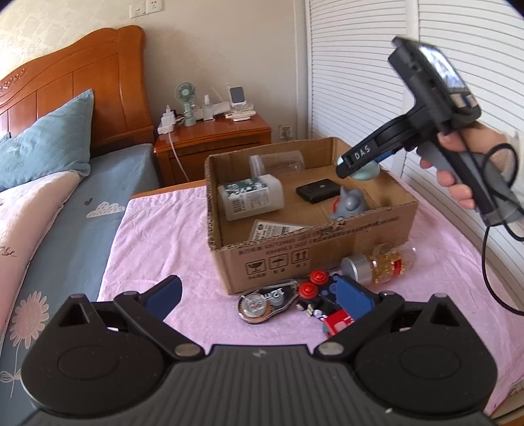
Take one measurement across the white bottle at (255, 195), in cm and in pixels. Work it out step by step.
Actual span: about 8.4 cm
Edge pixels: (222, 203), (282, 189)
Span in pixels = sqrt((282 - 222)^2 + (203 - 189)^2) = 62 px
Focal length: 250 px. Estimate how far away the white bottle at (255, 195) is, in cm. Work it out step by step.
Distance = focal length * actual span / span in pixels = 250 * 8.4 / 62 = 33.9 cm
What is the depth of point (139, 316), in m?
0.075
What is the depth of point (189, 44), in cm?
94.2
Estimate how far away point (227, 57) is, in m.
1.038
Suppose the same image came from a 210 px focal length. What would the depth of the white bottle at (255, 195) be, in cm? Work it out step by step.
Distance = focal length * actual span / span in pixels = 210 * 8.4 / 62 = 28.5 cm
